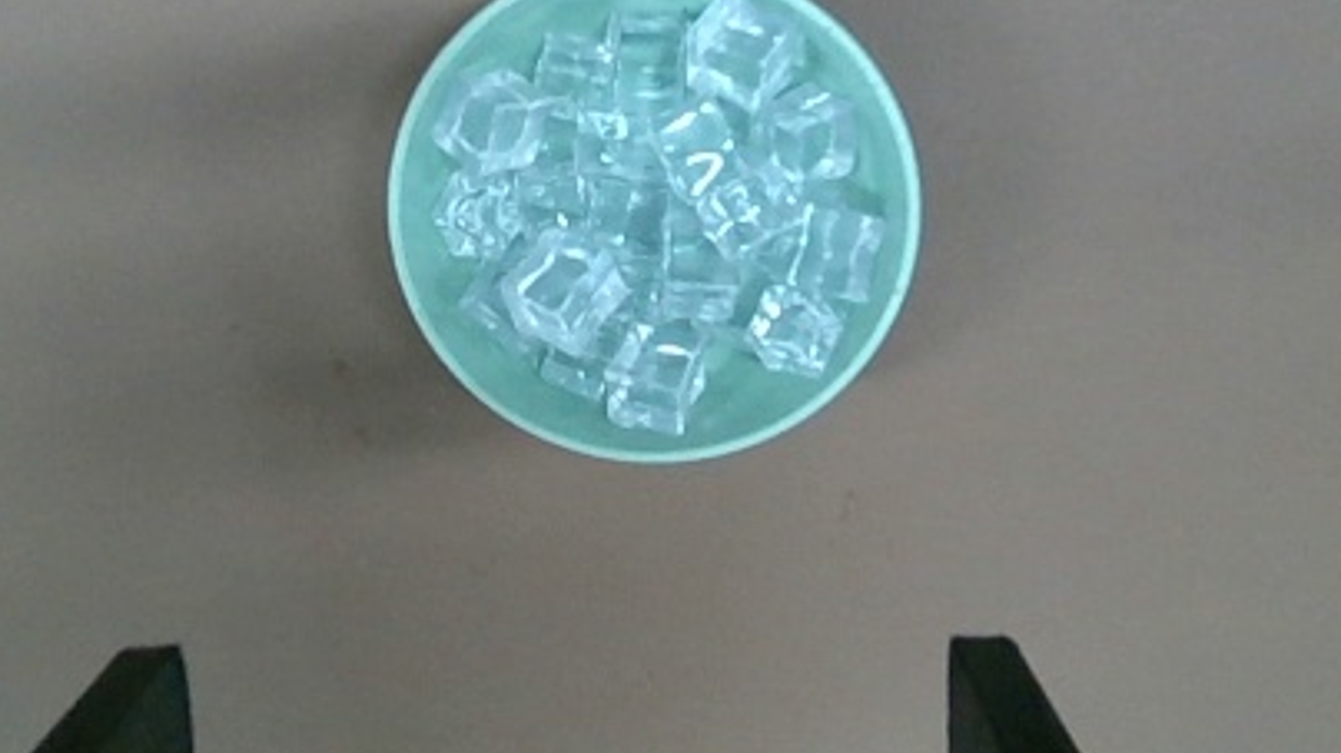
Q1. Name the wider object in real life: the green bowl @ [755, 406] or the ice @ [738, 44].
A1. The green bowl

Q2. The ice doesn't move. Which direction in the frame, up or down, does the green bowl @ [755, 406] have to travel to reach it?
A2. Up

